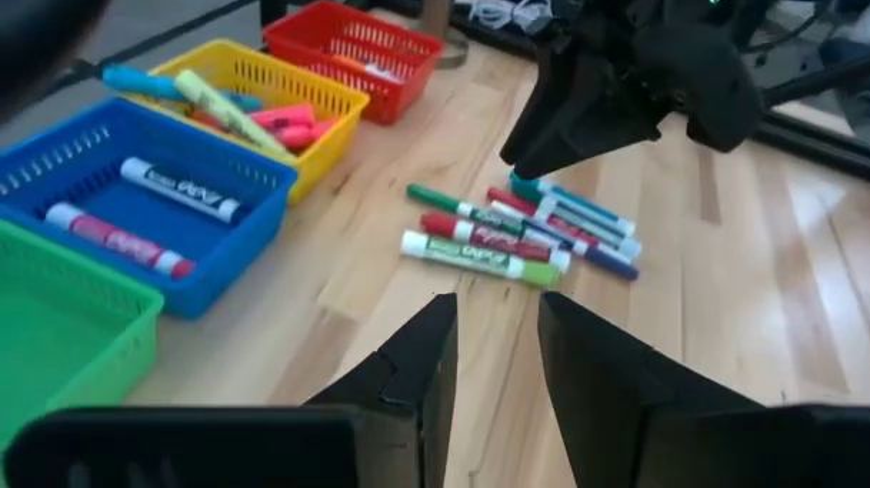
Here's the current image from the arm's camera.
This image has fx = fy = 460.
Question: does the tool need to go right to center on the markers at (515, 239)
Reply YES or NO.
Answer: YES

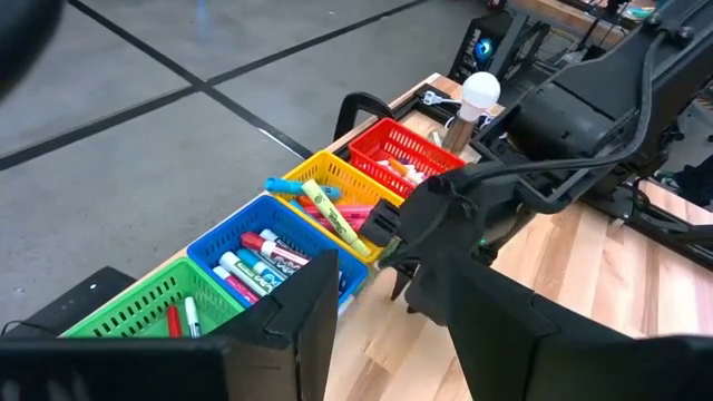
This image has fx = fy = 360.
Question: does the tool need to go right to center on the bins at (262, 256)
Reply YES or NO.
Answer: NO

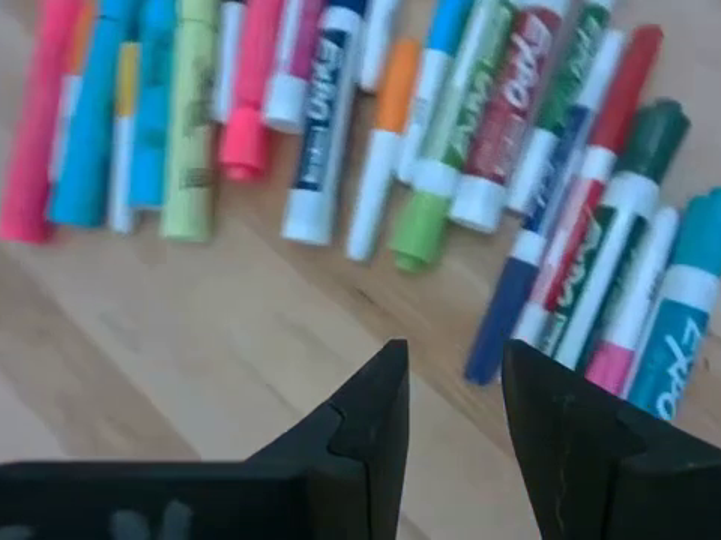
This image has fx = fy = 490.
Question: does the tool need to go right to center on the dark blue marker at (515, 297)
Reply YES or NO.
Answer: YES

